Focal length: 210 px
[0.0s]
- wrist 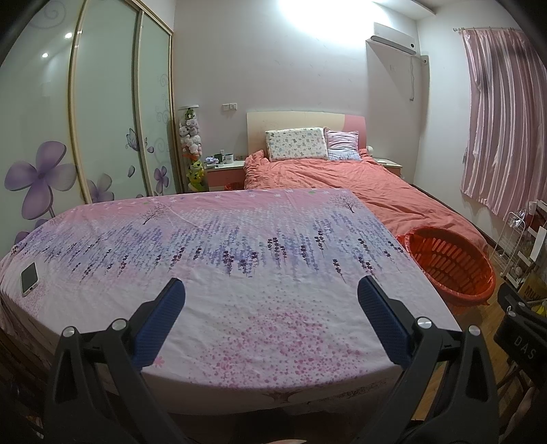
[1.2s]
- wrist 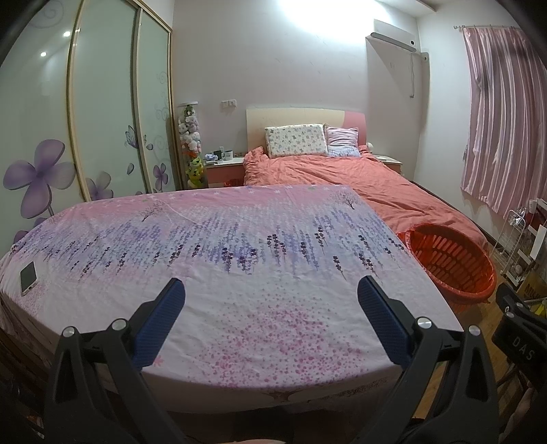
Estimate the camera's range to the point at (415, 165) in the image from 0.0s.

2.72 m

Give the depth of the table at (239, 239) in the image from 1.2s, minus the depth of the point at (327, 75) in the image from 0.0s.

-1.65 m

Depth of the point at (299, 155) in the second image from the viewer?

2.15 m

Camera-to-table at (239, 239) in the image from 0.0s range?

0.43 m

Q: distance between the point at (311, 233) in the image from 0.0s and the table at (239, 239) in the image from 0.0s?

0.15 m

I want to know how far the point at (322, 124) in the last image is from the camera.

2.25 m

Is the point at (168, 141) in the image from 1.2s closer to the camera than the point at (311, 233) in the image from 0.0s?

no

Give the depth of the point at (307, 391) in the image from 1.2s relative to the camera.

0.17 m

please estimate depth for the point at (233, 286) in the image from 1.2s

0.30 m

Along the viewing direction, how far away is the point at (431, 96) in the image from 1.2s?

2.01 m

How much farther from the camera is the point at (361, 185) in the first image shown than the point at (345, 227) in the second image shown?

1.09 m

